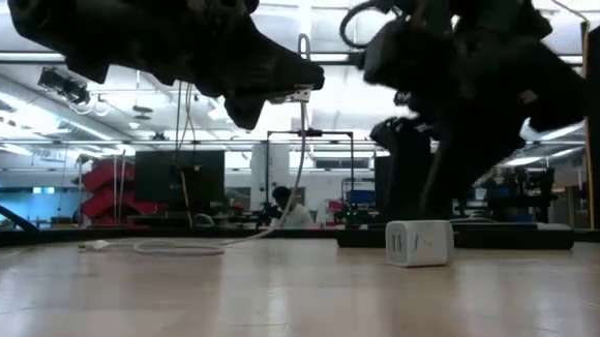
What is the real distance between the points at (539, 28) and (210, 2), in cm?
27.7
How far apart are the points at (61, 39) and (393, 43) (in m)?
0.29
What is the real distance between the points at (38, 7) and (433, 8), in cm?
31.4
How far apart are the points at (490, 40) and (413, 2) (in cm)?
6.9
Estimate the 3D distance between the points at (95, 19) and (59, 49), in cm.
7.2
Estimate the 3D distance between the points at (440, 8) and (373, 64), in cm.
5.6
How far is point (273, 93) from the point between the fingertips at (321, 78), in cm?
4.2
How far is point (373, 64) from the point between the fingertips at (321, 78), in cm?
4.4
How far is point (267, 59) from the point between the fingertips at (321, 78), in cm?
4.5
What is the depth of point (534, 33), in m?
0.30
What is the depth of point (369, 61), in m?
0.27
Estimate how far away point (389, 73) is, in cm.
26.4
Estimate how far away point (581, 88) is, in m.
0.19
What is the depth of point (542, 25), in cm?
29.0
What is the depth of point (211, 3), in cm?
26.1
